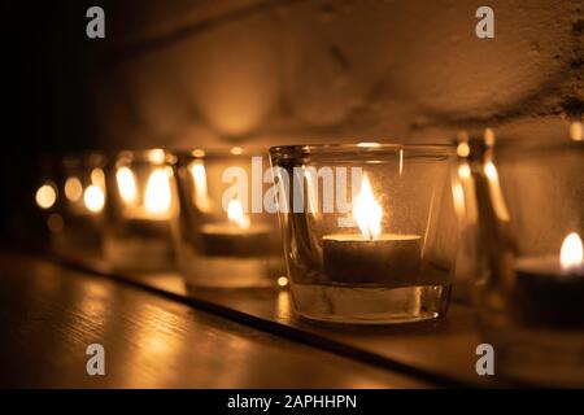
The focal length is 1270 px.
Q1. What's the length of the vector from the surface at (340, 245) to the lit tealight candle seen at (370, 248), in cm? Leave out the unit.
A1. 1.2

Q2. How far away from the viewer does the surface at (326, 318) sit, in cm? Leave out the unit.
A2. 48.8

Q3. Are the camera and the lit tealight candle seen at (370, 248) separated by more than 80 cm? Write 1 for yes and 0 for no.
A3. 0

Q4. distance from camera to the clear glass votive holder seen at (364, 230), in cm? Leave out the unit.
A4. 49.2

